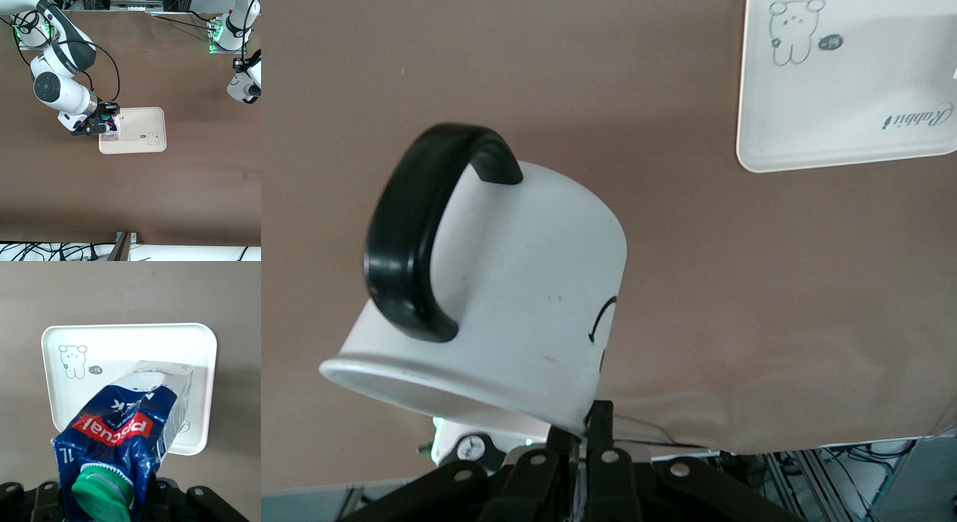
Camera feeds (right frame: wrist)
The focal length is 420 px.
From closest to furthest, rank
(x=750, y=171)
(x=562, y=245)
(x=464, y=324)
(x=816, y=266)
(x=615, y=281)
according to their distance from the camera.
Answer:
(x=464, y=324), (x=562, y=245), (x=615, y=281), (x=750, y=171), (x=816, y=266)

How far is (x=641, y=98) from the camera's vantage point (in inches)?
18.84

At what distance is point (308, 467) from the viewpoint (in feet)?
2.450

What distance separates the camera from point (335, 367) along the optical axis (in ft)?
0.369

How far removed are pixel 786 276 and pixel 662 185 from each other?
9.53 inches

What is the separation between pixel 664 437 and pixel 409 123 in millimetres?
663

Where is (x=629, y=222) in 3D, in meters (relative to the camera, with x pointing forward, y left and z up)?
(0.555, -0.022, 0.057)

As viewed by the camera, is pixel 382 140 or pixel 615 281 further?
pixel 382 140

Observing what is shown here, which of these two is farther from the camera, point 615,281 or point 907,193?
point 907,193

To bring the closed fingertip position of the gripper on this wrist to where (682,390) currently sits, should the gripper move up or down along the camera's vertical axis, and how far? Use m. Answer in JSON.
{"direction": "down", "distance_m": 0.152}

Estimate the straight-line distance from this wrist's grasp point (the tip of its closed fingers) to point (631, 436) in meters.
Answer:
0.666

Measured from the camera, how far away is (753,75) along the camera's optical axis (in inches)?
18.59

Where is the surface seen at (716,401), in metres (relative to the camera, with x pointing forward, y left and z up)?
(0.747, -0.184, -0.240)

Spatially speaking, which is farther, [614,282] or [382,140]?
[382,140]

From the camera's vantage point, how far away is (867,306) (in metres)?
0.663

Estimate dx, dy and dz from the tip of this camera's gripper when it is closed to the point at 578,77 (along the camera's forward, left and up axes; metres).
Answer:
(0.297, 0.028, 0.270)

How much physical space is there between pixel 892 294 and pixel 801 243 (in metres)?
0.198

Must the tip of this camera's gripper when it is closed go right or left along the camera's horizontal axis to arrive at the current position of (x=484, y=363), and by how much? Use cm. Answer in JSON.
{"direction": "left", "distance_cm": 2.6}

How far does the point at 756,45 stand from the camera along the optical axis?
457 mm

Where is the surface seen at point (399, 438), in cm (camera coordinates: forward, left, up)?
(73.0, 37.2, -30.3)

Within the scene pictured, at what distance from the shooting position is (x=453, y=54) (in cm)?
44.0

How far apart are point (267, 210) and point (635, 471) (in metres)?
0.590

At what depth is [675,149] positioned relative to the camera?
20.14 inches

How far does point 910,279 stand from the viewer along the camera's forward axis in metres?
0.643

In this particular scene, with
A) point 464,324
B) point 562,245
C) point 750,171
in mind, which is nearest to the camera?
point 464,324

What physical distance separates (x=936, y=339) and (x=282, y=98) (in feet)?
3.262

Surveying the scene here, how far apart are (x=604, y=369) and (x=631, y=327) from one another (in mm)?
95
